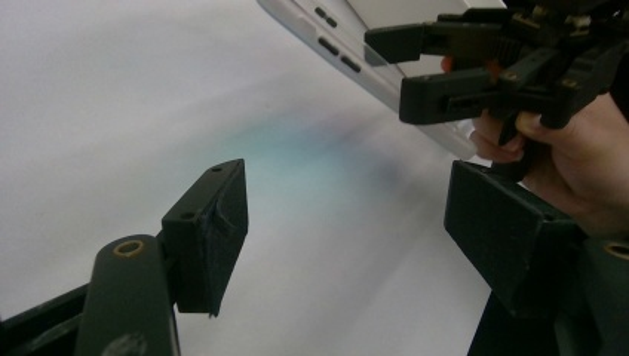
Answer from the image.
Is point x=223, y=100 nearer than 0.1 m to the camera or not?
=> No.
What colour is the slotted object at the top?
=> White
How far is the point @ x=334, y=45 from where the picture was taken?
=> 0.143 m.
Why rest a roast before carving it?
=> Resting lets the juices settle back into the meat so that less runs out when it is cut.
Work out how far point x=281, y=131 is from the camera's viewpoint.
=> 0.247 m.
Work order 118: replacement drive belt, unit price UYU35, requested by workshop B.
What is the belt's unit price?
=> UYU35
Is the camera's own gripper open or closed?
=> The gripper is open, with a wide gap between its jaws.
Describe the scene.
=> A pair of dark gripper jaws reaches in from the bottom of the view over a plain, pale surface with a faint bluish tint in the middle. At the upper right, a hand holds another dark gripper device next to a white object with rounded edges and dark slots.
